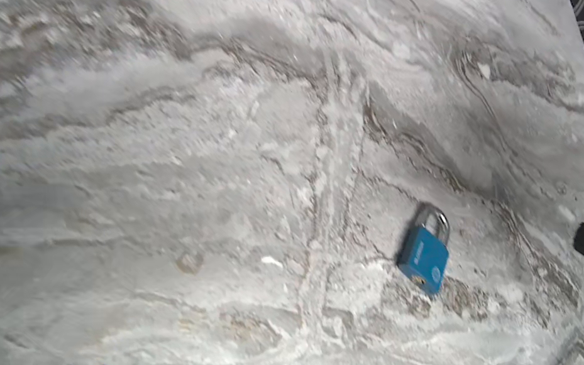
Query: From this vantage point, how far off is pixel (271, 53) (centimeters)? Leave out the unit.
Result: 29.9
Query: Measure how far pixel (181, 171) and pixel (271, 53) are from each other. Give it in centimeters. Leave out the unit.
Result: 10.8
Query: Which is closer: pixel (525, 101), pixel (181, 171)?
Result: pixel (181, 171)
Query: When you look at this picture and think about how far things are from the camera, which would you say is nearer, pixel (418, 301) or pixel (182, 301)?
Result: pixel (182, 301)
